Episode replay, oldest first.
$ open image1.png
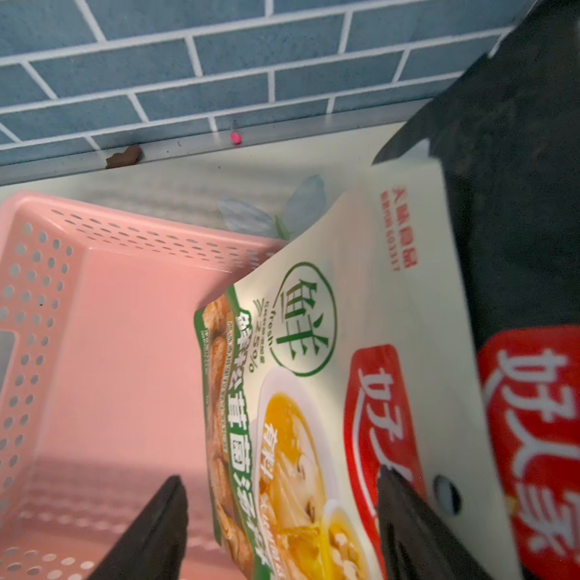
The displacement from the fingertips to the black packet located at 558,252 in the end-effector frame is 0.06 metres to the right, 0.07 metres up and 0.00 metres forward.
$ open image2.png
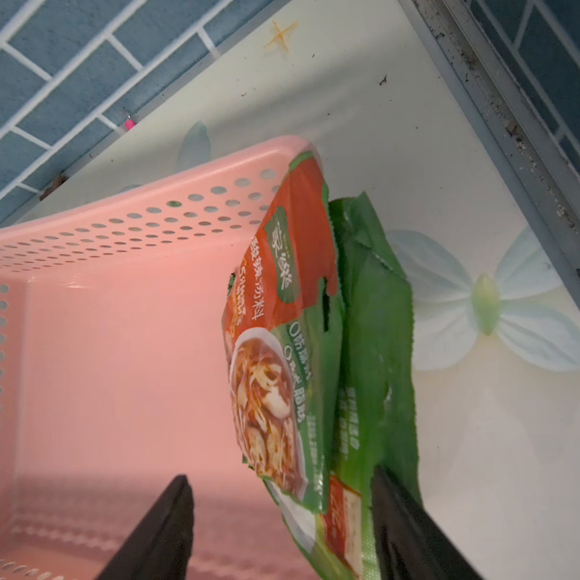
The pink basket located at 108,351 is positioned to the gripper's left.
